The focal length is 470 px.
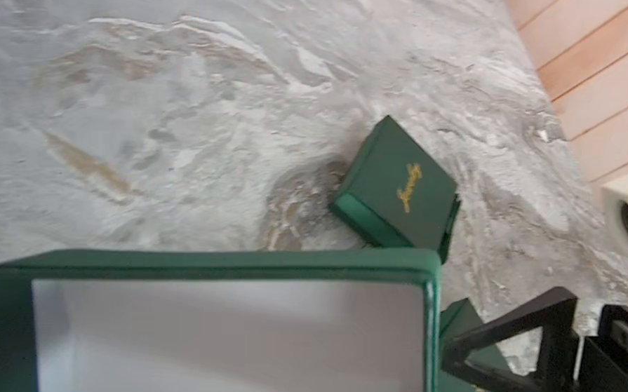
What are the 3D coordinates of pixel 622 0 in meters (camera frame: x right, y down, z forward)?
(0.429, -0.257, 0.564)

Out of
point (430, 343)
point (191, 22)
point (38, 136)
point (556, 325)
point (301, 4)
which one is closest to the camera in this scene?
point (430, 343)

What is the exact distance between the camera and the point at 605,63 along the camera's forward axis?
600mm

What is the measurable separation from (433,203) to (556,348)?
14.9 cm

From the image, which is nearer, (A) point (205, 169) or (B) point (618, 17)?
(A) point (205, 169)

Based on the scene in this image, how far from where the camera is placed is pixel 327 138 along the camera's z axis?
0.375 m

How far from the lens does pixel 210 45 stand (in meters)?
0.349

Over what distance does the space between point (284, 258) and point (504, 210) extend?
417 mm

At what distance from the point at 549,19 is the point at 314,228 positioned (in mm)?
545

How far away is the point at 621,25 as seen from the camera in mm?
573

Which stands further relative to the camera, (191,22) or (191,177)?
(191,22)

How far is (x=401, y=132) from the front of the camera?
365 millimetres

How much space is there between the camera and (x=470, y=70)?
0.527 m

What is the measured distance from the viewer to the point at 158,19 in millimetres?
335

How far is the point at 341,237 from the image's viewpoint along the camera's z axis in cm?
34.9

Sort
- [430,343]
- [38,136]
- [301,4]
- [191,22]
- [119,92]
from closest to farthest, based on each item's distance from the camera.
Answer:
1. [430,343]
2. [38,136]
3. [119,92]
4. [191,22]
5. [301,4]

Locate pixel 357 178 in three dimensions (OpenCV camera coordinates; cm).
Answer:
(3.2, -1.2, 32.8)

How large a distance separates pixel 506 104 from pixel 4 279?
1.768 ft

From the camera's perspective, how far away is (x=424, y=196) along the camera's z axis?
0.356m

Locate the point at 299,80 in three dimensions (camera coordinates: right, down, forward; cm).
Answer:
(-0.9, -8.5, 38.1)

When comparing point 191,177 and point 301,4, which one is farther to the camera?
point 301,4

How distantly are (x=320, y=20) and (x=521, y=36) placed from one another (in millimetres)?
430

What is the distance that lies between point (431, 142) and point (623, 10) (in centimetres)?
39.6
